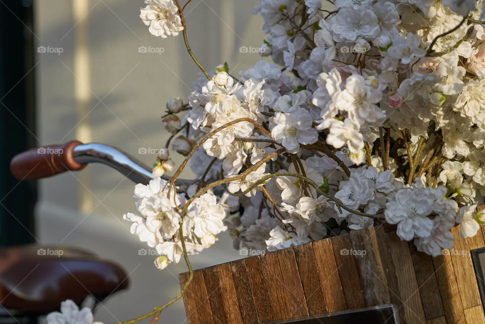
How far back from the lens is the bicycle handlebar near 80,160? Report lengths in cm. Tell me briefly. Somewhere near 97.0 cm.
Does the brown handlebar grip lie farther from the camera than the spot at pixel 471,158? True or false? True.
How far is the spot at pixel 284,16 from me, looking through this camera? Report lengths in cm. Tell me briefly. Approximately 87.2 cm.
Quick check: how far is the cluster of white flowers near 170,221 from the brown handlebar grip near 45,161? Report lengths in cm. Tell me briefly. They're about 36.0 cm apart.
